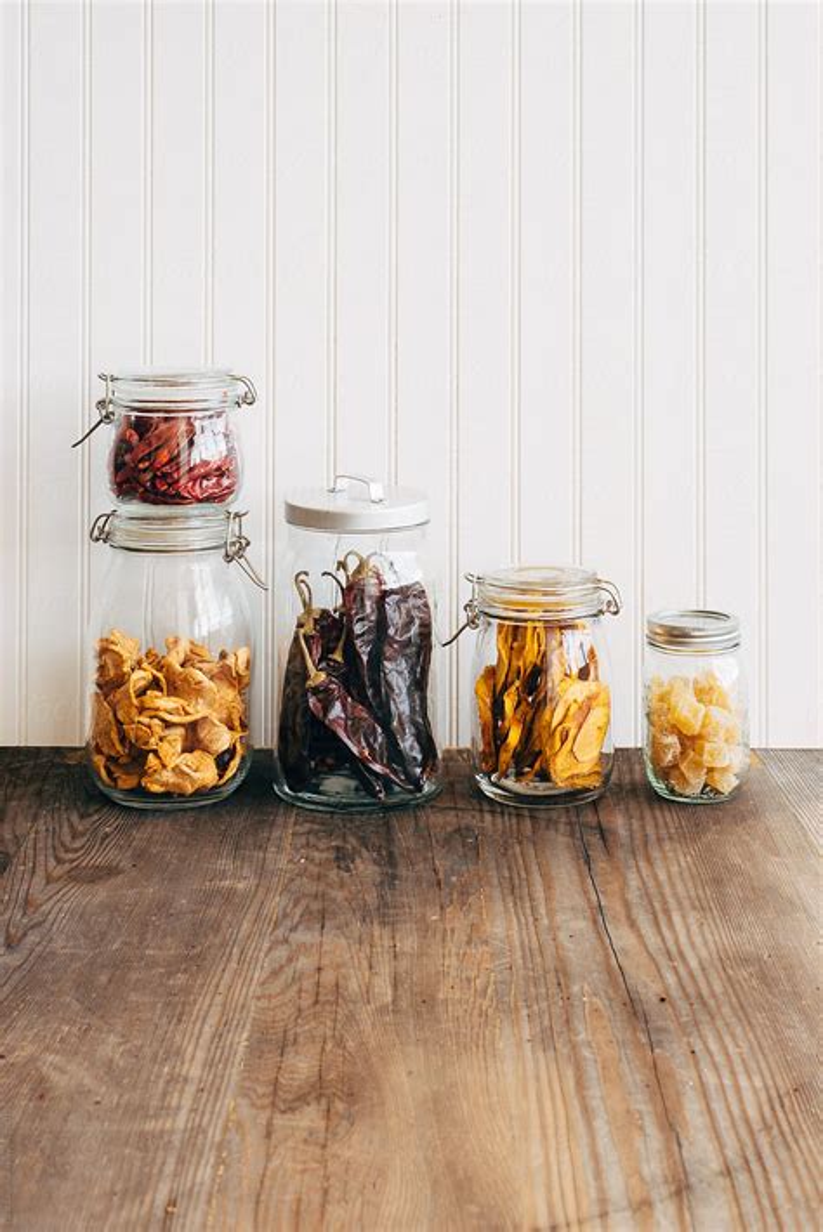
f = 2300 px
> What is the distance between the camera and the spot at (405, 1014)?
127.0 centimeters
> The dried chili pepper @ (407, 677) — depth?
156.7 centimeters
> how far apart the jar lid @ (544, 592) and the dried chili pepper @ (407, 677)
11.0 centimeters
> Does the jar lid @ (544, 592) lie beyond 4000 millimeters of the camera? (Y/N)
N
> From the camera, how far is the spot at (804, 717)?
171.6 centimeters
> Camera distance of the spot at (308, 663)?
155.9 centimeters
